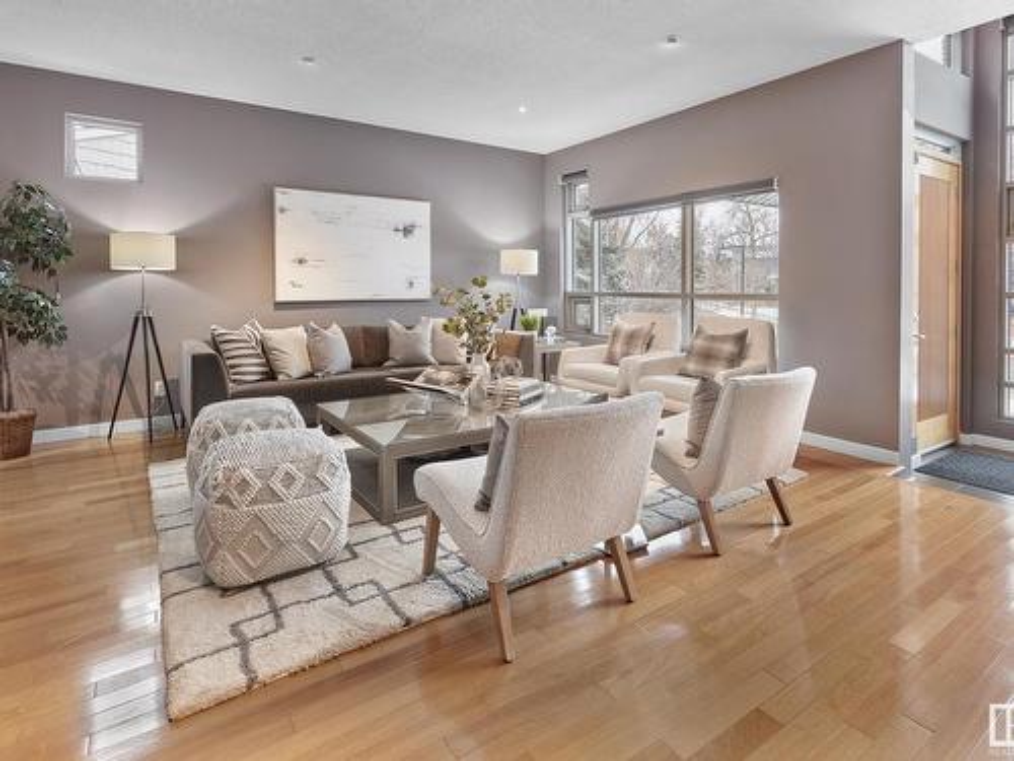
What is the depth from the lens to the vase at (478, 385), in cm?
350.2
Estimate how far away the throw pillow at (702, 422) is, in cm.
249.8
